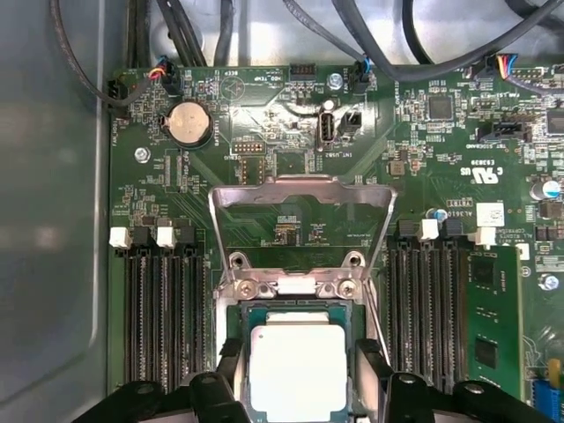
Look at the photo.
Depth check: which is nearer the camera, the surface at 416,326 or the surface at 55,22? -> The surface at 55,22
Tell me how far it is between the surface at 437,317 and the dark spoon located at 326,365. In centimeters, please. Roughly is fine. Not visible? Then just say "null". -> null
Which is farther away in this picture, the cpu or the surface at 382,23? Not visible? Then just say "null". -> The surface at 382,23
